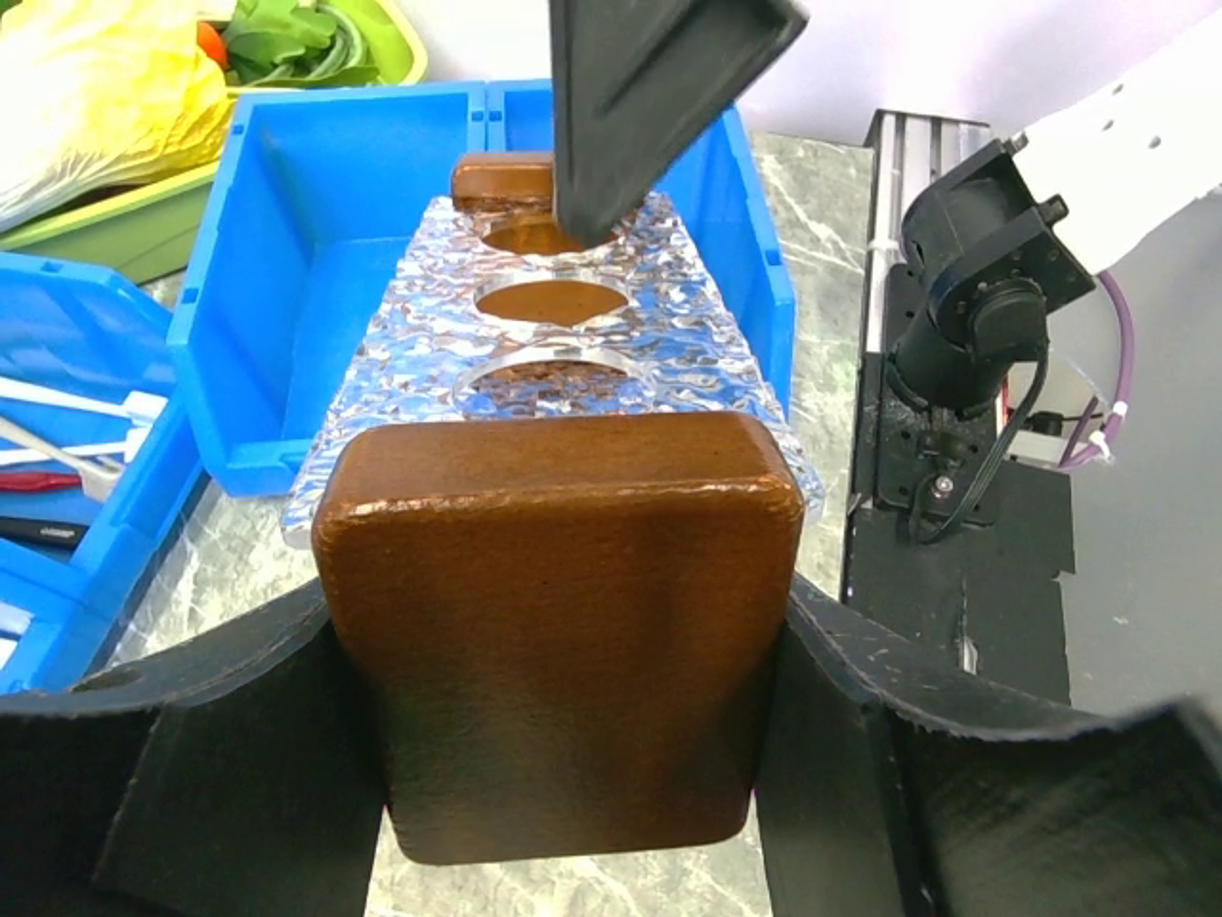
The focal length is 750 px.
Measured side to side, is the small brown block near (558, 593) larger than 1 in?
Yes.
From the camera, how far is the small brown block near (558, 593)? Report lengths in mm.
94 mm.
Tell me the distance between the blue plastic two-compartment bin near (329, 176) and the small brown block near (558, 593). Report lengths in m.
0.489 m.
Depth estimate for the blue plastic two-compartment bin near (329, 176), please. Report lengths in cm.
49.7 cm.
